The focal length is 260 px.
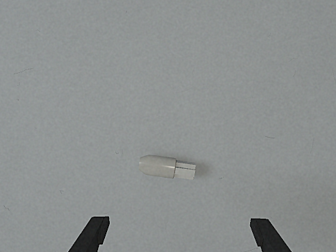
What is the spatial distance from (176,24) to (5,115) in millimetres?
145

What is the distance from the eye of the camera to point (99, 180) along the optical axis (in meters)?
0.205

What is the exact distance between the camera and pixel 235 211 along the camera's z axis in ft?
0.676

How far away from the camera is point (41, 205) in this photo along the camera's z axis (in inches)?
8.22

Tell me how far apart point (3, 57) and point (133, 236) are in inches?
6.62

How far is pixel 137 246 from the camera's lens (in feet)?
0.695

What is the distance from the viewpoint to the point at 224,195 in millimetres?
204

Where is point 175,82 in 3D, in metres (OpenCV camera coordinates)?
(0.006, -0.033, 0.193)

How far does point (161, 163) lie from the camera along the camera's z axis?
190 millimetres

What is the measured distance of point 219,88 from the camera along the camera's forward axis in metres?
0.193

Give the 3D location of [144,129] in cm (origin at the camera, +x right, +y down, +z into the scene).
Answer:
(-1.8, 0.2, 19.8)

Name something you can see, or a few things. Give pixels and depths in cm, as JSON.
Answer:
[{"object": "plug", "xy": [166, 167], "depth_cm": 18.9}]

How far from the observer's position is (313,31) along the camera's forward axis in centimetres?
18.5

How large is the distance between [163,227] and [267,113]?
0.400 feet

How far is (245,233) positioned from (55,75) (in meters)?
0.194
